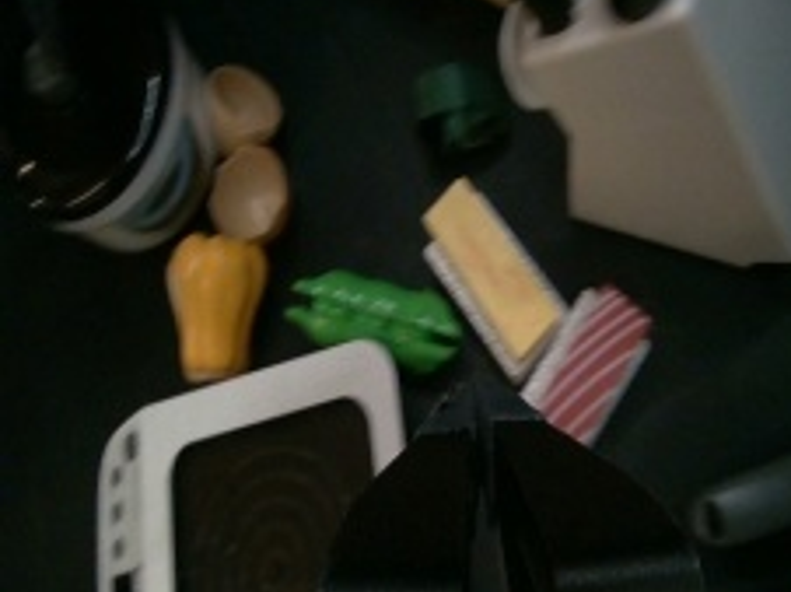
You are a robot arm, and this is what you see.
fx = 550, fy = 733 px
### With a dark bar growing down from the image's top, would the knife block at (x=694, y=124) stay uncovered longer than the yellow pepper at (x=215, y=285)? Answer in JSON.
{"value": "no"}

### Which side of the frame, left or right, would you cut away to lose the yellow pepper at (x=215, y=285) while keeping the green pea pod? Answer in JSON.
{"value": "left"}

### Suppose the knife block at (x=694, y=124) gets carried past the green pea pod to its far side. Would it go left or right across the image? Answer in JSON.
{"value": "left"}

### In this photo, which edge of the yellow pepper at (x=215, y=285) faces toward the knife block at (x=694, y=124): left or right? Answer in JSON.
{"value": "right"}

